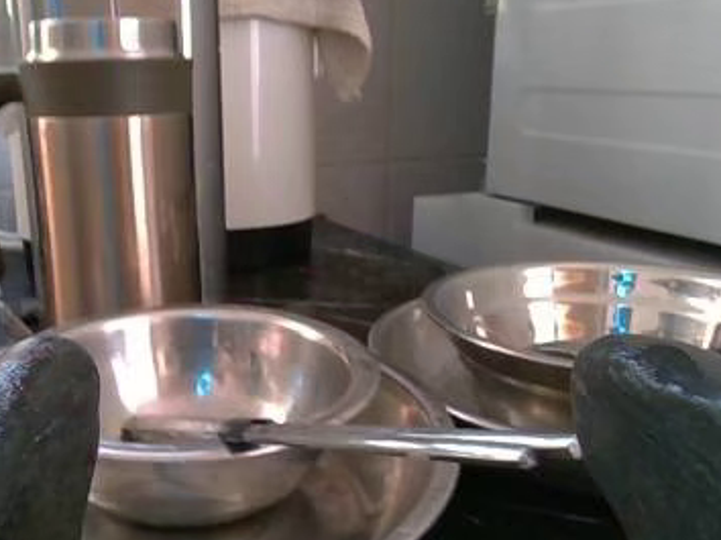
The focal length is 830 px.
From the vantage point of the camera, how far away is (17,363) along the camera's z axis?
3.20 inches

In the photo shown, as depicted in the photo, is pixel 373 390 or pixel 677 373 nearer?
pixel 677 373

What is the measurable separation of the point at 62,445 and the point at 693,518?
0.197 ft

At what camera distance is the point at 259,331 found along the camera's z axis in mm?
299

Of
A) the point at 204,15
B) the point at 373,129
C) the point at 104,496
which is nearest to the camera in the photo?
the point at 104,496

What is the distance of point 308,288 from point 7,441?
0.46m

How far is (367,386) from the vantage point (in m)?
0.25

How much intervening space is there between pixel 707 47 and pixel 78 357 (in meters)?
0.47

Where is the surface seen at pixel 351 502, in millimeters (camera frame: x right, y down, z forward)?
(-3, 69, 242)

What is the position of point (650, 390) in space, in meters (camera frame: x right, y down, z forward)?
(0.029, 0.012, 0.087)

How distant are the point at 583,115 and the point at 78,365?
1.699ft

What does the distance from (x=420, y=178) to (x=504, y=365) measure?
508 mm

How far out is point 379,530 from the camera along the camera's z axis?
0.717 ft

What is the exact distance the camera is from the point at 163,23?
13.70 inches

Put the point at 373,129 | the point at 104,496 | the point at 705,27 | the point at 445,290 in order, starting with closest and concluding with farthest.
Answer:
the point at 104,496, the point at 445,290, the point at 705,27, the point at 373,129

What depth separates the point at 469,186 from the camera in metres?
0.80

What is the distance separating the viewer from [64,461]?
77 mm

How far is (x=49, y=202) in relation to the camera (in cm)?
35.7

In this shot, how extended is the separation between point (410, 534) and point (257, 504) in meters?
0.06

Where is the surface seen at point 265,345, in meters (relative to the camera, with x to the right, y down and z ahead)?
(-0.035, 0.027, 0.294)

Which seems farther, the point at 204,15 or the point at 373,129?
the point at 373,129

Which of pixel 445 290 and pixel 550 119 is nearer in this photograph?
pixel 445 290

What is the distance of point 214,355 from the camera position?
0.957 ft
